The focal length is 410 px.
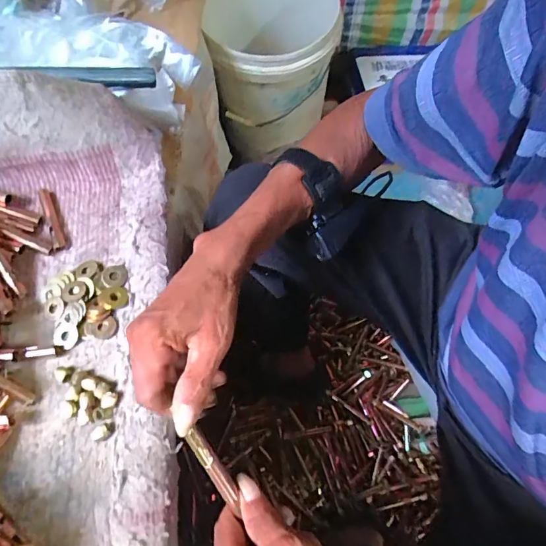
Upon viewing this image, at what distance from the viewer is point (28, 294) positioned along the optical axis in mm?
417

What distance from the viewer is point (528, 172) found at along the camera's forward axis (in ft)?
0.92

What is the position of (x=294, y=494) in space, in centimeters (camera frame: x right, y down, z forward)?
(3.7, 37.7, 69.8)

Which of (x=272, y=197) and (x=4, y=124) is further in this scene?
(x=4, y=124)

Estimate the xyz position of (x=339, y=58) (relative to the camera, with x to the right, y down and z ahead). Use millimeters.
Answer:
(200, -640, 1222)

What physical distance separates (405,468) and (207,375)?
25.30 inches

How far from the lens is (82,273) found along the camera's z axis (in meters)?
0.43

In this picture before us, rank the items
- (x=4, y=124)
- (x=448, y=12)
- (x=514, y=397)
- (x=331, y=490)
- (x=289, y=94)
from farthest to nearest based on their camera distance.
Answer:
(x=448, y=12)
(x=289, y=94)
(x=331, y=490)
(x=4, y=124)
(x=514, y=397)

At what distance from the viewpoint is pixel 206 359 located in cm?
29.0

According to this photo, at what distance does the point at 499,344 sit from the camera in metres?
0.33

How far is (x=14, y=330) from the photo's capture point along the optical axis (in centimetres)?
40.0

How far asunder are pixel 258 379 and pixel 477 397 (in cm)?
50.5

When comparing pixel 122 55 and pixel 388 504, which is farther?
pixel 388 504

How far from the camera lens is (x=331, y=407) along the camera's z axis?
0.83 meters

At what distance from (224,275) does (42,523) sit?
0.24 meters

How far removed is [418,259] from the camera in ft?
1.65

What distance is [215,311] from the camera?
307 mm

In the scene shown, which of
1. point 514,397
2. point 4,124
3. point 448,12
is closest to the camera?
point 514,397

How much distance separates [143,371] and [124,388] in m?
0.10

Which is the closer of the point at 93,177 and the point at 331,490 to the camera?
the point at 93,177

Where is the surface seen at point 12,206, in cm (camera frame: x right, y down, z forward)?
(-29.0, -7.4, 45.6)

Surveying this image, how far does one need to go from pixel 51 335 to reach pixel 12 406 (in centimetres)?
7.1

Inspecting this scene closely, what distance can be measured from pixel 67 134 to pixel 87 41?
194 millimetres
